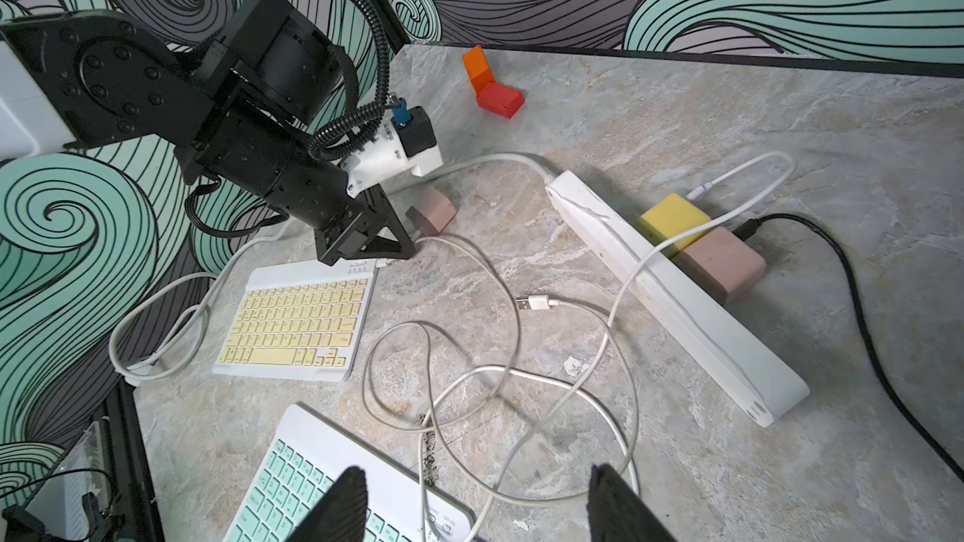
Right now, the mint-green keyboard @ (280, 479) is 0.36 metres from the gripper tips.
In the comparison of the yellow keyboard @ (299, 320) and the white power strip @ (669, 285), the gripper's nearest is the white power strip.
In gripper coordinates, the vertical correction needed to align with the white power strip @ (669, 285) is 0.02 metres down.
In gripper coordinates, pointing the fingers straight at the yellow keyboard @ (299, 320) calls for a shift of 0.22 metres left and 0.16 metres down.
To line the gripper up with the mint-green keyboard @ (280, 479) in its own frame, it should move 0.19 metres left and 0.24 metres down.
